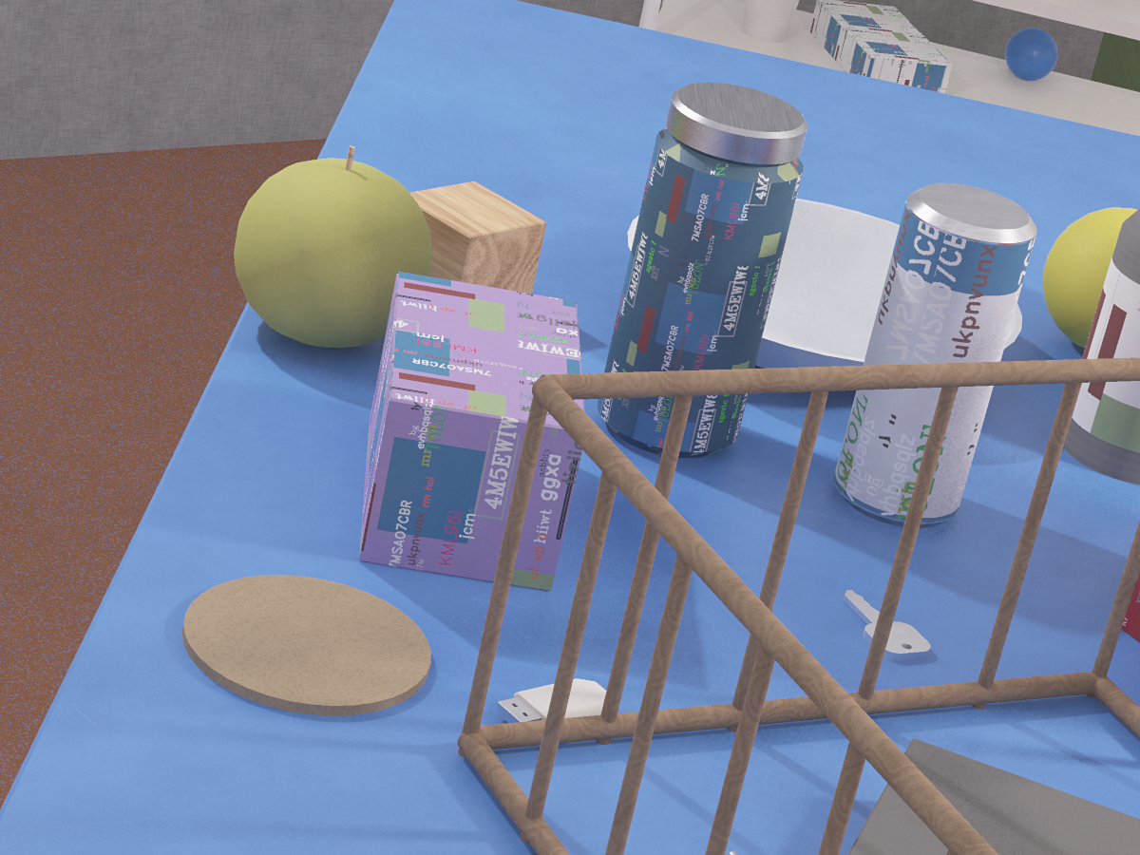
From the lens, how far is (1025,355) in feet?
4.695

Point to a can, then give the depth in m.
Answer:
(935, 321), 1.198 m

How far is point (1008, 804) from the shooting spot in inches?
39.64

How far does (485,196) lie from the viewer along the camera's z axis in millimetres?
1349

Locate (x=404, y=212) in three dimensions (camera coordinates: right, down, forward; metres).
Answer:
(-0.069, -0.089, 1.259)

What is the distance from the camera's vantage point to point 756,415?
4.300 ft

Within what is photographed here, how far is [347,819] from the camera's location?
3.187ft

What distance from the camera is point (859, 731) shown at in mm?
802

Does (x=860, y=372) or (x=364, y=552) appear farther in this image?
(x=364, y=552)

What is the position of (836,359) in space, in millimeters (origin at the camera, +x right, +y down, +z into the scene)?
(114, -29, 1298)

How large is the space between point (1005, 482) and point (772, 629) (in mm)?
478

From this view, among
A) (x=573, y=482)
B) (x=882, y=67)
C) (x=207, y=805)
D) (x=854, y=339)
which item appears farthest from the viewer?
(x=882, y=67)

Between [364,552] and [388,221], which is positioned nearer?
[364,552]

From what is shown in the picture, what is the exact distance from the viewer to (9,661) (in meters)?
2.681

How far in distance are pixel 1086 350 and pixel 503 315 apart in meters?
0.293

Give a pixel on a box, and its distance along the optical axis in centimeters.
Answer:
(466,430), 110.2 centimeters

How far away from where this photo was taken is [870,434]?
122.8 cm

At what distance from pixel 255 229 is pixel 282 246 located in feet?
0.059

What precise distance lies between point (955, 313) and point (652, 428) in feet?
0.447
